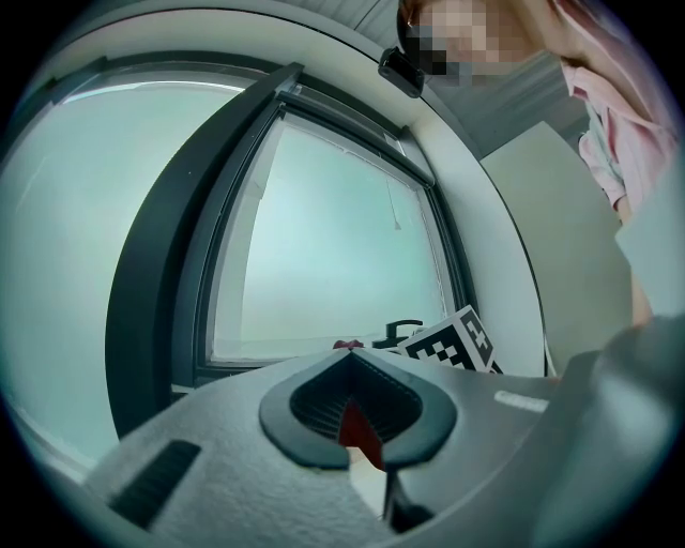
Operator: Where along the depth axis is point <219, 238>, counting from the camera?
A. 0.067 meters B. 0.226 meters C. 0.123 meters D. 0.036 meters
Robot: B
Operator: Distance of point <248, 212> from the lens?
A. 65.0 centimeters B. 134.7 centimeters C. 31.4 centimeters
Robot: C
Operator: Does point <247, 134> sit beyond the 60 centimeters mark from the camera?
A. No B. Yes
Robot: A
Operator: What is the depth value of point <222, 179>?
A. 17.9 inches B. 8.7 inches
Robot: B
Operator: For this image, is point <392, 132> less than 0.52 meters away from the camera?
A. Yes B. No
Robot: B
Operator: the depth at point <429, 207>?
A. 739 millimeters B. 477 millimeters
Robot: A
